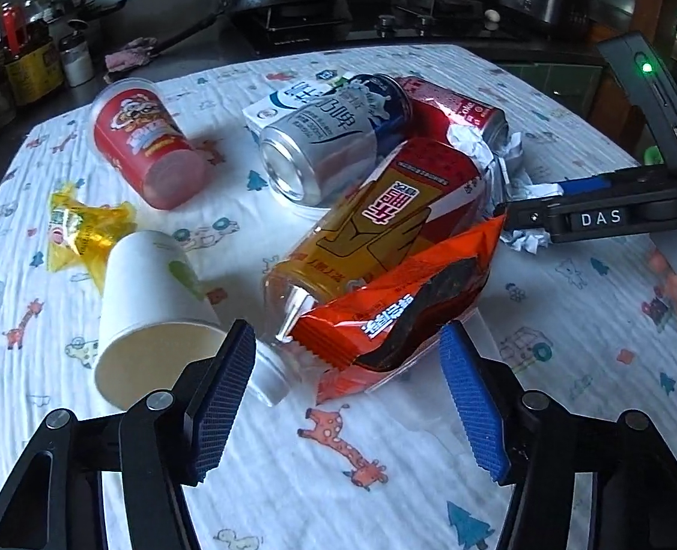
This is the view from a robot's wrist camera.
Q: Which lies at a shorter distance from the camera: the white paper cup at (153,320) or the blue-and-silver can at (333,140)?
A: white paper cup
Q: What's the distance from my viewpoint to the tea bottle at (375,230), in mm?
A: 175
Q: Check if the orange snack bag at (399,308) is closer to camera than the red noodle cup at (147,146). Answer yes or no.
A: yes
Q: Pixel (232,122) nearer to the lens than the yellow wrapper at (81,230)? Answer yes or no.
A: no
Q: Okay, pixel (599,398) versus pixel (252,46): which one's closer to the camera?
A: pixel (599,398)
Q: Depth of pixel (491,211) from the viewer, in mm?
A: 232
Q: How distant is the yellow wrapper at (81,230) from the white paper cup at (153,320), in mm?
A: 115
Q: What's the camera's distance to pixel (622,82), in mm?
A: 126
